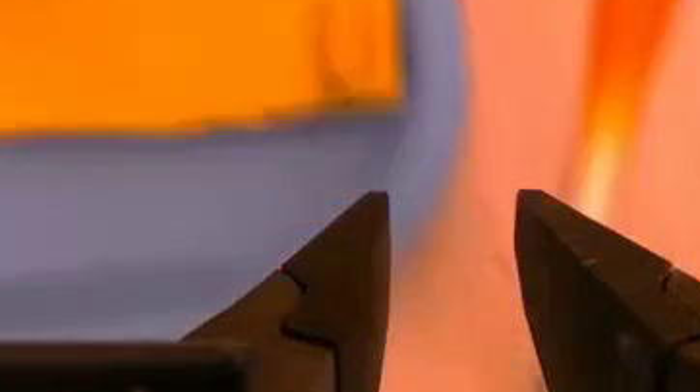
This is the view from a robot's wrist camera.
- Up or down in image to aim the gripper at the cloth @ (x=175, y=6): up
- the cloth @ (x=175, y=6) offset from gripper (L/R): left 6.8 cm
